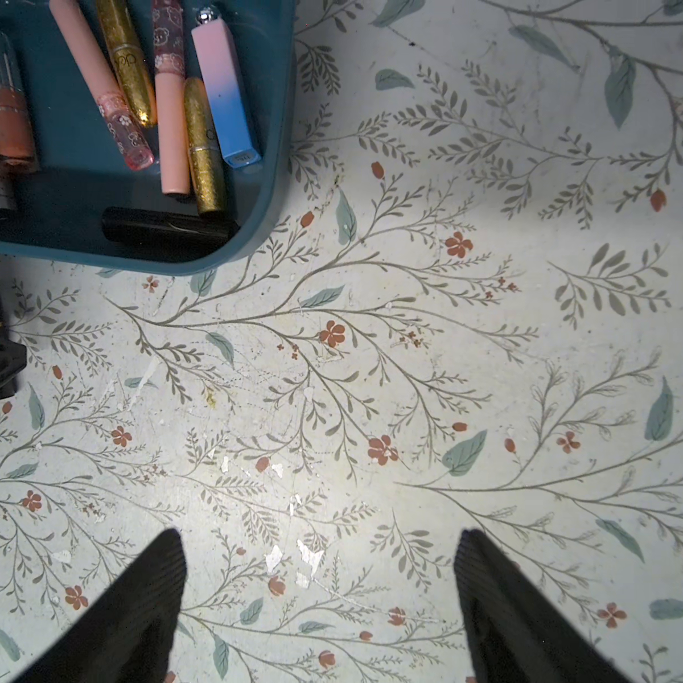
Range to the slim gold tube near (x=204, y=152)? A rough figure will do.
~224 mm.
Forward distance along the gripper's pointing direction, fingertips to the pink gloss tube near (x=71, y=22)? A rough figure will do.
~217 mm.
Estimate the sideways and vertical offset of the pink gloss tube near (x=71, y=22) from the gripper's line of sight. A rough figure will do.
Left 154 mm, up 141 mm.
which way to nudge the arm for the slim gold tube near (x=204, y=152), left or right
Left.
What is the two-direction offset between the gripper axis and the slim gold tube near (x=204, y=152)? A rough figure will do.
Left 73 mm, up 76 mm.
